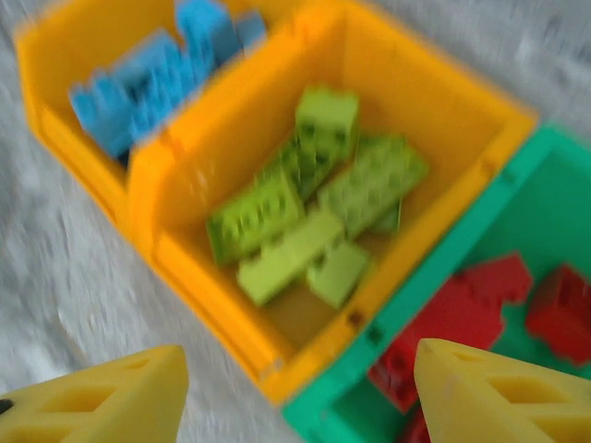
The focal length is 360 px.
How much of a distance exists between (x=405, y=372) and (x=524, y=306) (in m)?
0.08

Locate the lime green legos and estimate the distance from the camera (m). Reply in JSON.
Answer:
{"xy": [305, 212], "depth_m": 0.209}

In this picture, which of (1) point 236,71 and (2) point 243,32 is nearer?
(1) point 236,71

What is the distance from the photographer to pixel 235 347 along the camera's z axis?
0.607ft

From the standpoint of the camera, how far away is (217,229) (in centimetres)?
22.4

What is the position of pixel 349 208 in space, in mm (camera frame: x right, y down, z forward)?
(30, -8, 205)

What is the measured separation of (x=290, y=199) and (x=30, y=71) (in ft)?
0.56

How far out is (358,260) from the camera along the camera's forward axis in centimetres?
19.3

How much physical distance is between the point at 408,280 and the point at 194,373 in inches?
5.72

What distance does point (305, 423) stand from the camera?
0.17m

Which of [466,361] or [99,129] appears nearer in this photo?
[466,361]

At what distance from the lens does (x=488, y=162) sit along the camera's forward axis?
0.16 m

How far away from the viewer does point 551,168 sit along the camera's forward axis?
6.46 inches

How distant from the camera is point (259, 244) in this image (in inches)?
8.15

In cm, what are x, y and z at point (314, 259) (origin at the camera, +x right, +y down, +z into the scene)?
(1.0, 2.1, 19.8)

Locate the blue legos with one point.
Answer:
(148, 78)

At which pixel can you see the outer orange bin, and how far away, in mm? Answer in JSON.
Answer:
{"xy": [55, 55], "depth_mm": 215}

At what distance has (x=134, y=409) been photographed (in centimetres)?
6.6

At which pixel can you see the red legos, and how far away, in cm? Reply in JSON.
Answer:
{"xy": [480, 295], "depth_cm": 17.5}

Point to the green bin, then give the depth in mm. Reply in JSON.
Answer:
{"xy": [545, 185], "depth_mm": 173}

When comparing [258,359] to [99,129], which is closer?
[258,359]

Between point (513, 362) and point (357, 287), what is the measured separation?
113 millimetres
